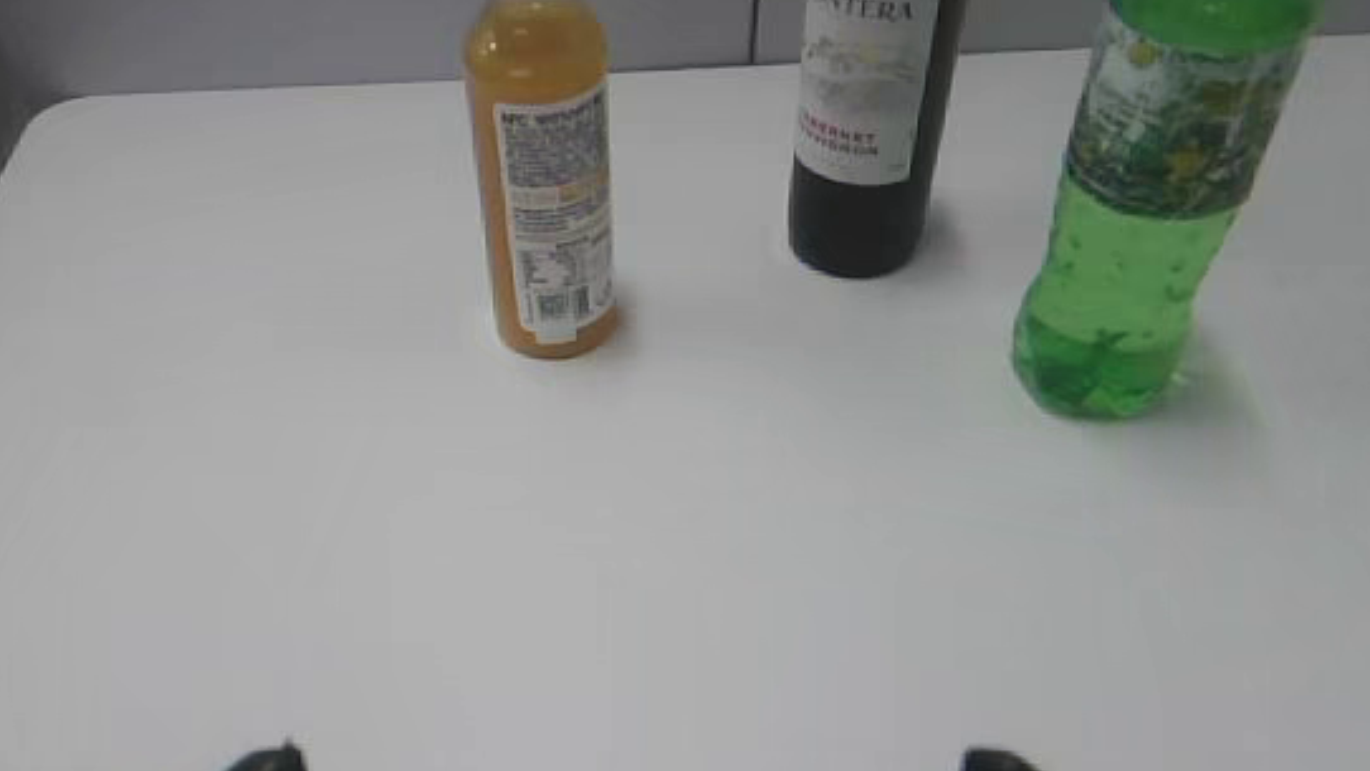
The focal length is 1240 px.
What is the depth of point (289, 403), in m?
0.516
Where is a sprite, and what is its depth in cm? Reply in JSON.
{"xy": [1153, 195], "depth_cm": 41.3}
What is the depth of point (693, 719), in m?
0.411
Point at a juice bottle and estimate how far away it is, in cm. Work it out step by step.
Location: (542, 170)
Endpoints: (476, 152), (610, 148)
Size in pixels = √((610 − 476)² + (152 − 148)²) = 134 px
Actual size ≈ 5.1 cm
Depth = focal length × actual size ÷ size in pixels = 1240 × 5.1 ÷ 134 = 47.2 cm
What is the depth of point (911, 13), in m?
0.465
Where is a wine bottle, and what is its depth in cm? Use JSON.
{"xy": [880, 107], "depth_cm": 49.7}
